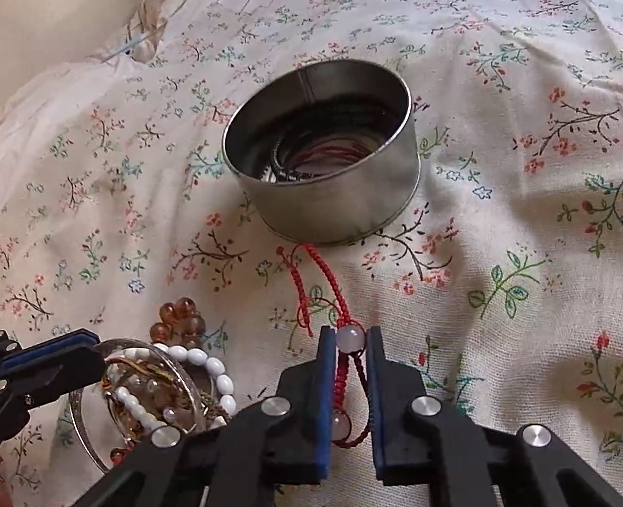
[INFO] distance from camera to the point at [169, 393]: 149 mm.
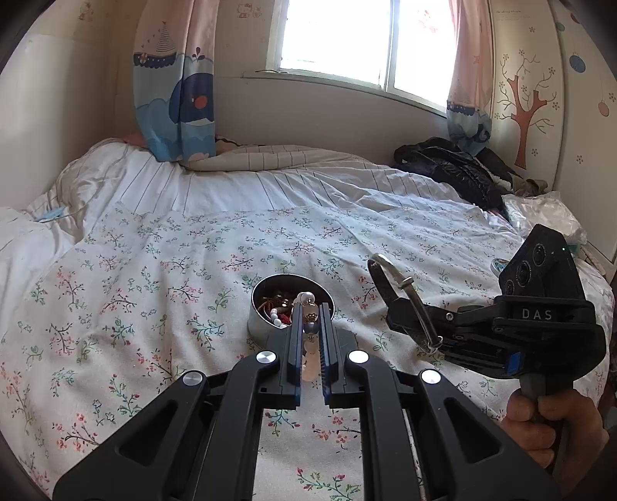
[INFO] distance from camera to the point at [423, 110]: 1084 mm.
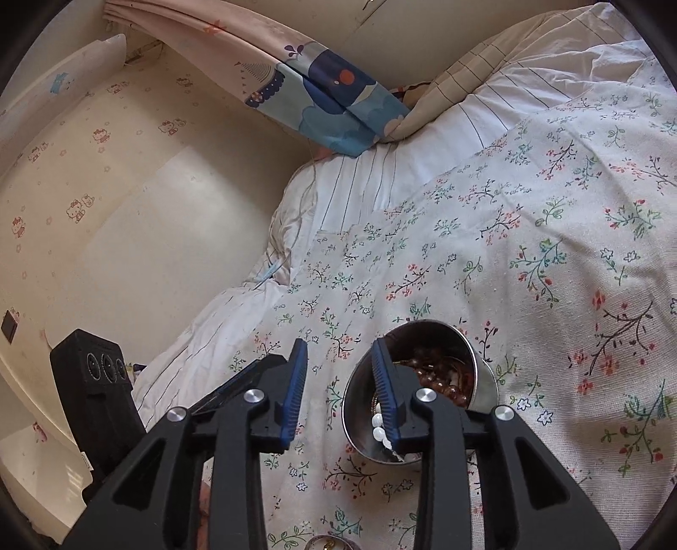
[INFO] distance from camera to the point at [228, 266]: 836 mm.
